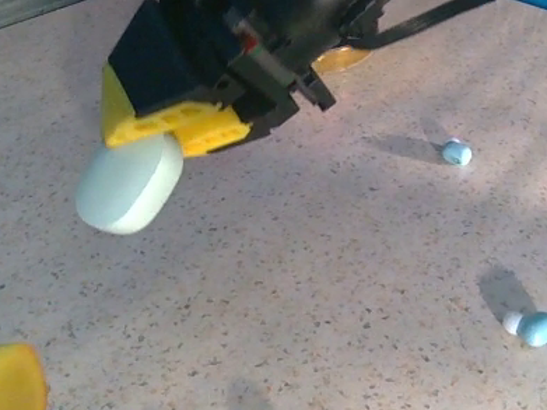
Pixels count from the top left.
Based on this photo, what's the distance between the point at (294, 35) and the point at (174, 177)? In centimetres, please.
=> 8.9 cm or so.
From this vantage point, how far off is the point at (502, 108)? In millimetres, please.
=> Depth: 444 mm.
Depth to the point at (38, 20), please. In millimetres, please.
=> 561 mm, roughly.
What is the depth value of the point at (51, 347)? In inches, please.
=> 11.3 in from the camera.
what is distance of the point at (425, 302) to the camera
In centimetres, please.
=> Roughly 30.3 cm.
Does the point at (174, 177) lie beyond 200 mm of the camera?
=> Yes
